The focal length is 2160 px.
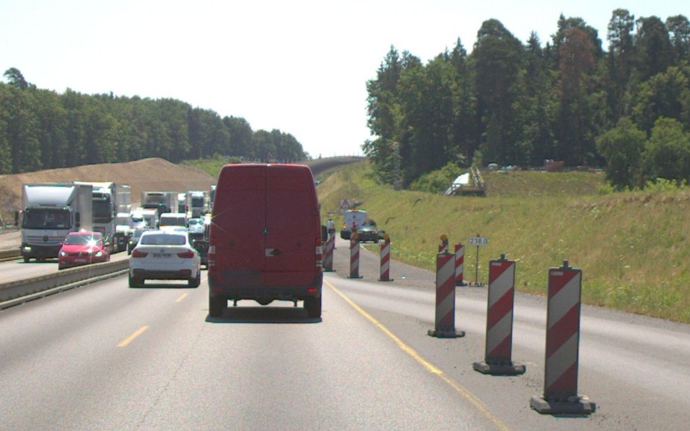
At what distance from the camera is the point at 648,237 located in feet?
229

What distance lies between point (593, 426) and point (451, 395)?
9.97 feet

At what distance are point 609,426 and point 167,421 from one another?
11.2 ft

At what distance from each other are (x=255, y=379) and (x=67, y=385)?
1972mm

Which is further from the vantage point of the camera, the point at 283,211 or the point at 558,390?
the point at 283,211

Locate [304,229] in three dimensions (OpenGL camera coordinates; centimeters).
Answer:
(-67, -23, -3560)

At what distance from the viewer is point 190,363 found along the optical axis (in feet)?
77.8

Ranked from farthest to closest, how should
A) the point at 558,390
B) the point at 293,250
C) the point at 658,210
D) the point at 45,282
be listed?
the point at 658,210 → the point at 45,282 → the point at 293,250 → the point at 558,390

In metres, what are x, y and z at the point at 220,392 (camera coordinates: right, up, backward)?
(-1.12, -1.58, -19.32)

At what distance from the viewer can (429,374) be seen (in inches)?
879

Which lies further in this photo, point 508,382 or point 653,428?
point 508,382

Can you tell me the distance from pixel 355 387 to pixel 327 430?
4124 mm

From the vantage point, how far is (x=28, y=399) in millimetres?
18394

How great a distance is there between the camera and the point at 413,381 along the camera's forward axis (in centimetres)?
2132

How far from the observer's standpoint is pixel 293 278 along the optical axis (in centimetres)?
3555

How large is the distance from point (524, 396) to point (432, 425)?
3225 millimetres

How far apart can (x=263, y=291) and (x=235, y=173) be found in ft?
6.53

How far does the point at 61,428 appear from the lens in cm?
1612

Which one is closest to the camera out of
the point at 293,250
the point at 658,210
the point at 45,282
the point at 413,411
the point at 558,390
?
the point at 413,411

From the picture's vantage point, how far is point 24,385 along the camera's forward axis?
67.0 ft

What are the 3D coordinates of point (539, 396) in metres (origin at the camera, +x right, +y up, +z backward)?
(1.77, -1.64, -19.61)

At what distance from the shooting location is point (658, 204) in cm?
7708

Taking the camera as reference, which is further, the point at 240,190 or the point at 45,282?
the point at 45,282
